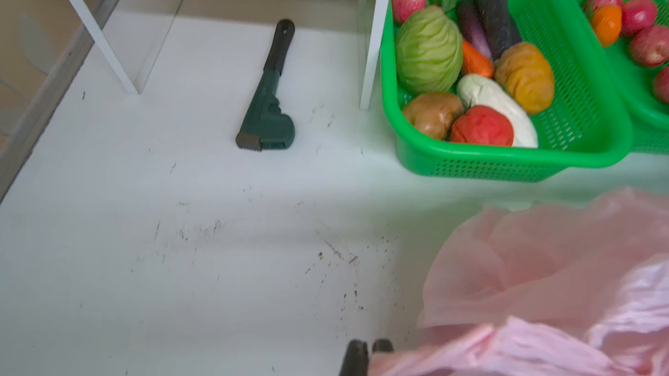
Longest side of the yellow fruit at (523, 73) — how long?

0.083 m

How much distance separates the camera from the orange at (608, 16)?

0.512 m

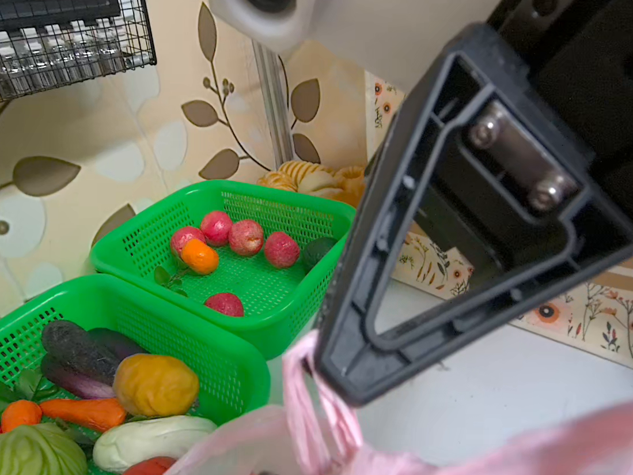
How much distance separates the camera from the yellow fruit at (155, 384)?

0.395 m

